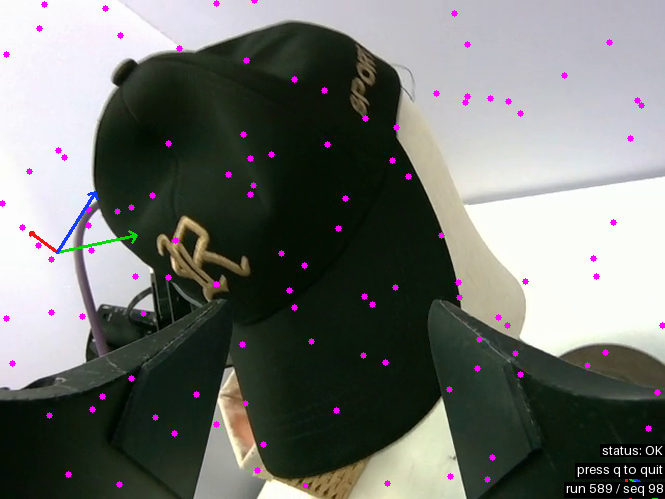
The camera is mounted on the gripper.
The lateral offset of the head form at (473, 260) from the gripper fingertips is 8.8 cm to the right.
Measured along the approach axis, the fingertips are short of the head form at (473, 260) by 7.0 cm.
